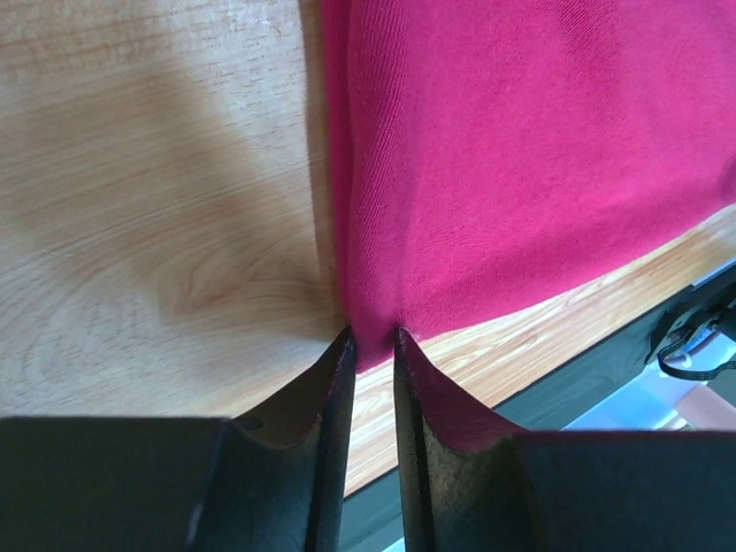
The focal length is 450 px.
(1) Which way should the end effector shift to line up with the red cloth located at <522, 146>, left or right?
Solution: right
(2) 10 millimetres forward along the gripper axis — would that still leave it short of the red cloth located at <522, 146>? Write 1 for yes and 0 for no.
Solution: 1
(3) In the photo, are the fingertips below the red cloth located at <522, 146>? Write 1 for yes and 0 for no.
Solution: 1
